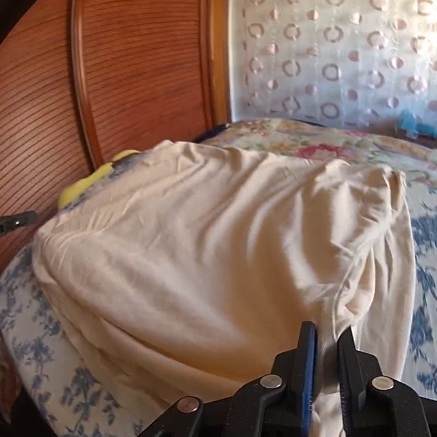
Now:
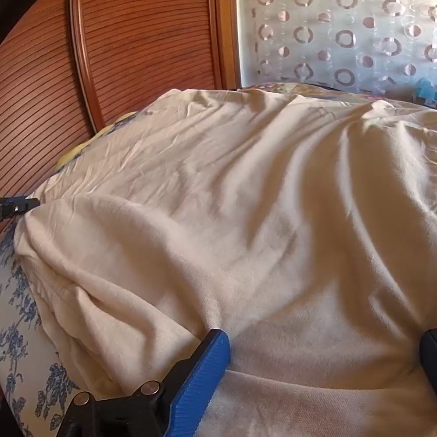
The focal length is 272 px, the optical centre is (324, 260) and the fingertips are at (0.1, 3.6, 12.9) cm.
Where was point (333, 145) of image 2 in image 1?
[288, 207]
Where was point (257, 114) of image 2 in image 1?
[235, 173]
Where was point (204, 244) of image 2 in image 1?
[191, 285]
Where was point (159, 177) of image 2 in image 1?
[156, 227]
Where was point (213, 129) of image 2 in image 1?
[199, 186]
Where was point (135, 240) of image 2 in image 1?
[141, 282]
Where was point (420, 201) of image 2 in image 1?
[341, 251]
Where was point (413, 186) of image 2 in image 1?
[337, 243]
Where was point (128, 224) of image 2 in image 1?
[136, 267]
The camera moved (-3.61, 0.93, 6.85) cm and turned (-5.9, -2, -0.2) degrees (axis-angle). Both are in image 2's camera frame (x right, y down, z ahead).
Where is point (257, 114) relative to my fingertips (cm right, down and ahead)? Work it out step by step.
In image 1: (235, 173)
Lens distortion: too large to triangulate
Depth ≈ 27.3 cm
Right of the camera ≈ -7.7 cm
Down from the camera ≈ -16.8 cm
Offset = (right, down, depth) − fingertips = (-7.7, -16.8, 27.3) − (0.1, 3.6, 12.9) = (-7.8, -20.4, 14.4) cm
Between the fingers? no
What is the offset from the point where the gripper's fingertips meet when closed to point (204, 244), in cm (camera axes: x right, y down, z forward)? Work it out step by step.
In image 1: (191, 285)
Lens distortion: too large to triangulate
Depth ≈ 14.9 cm
Right of the camera ≈ -7.1 cm
Down from the camera ≈ -1.0 cm
Offset = (right, down, depth) − fingertips = (-7.1, -1.0, 14.9) − (0.1, 3.6, 12.9) = (-7.2, -4.6, 2.0) cm
Between the fingers? no
